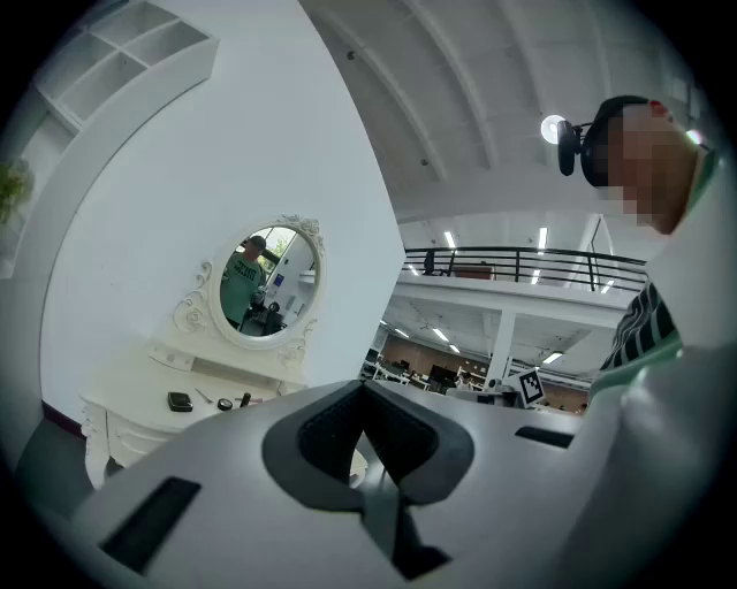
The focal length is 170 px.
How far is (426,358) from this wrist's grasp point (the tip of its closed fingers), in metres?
7.44

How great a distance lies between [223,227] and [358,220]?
79.1cm

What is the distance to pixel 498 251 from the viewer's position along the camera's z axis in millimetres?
3144

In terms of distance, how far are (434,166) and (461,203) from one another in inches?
48.23

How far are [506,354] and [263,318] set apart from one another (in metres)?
2.92

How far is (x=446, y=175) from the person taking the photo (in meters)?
3.82

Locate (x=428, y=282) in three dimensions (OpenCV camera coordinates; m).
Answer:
(1.292, -0.262, 3.538)

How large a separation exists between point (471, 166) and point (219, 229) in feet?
16.92

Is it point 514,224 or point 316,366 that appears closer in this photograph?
point 316,366

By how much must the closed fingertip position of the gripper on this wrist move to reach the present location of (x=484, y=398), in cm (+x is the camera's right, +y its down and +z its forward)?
(18.6, 12.0, 12.2)

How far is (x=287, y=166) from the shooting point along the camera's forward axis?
71.5 cm

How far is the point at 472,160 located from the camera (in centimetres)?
322.8

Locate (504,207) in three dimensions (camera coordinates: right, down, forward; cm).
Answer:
(359.4, -229.1, 356.8)

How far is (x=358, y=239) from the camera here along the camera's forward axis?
113.1cm

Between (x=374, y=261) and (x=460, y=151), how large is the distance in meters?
4.34

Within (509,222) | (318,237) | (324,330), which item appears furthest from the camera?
(509,222)

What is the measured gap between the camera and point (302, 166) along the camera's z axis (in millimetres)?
770

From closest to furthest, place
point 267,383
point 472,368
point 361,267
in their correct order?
1. point 267,383
2. point 361,267
3. point 472,368

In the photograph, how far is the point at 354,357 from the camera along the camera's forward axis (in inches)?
49.64

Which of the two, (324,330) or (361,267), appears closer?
(324,330)

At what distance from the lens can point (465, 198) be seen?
13.056 ft

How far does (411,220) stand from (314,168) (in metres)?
4.81

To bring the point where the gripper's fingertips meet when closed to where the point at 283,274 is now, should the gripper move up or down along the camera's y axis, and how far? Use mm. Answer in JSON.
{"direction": "up", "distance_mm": 158}

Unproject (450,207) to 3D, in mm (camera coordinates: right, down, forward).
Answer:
(2349, -2471, 4334)

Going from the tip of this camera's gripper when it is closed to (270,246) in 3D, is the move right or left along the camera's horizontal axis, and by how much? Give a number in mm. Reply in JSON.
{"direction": "left", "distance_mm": 478}

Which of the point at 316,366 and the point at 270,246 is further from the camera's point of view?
the point at 316,366

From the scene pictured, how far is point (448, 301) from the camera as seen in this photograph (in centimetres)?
315.5
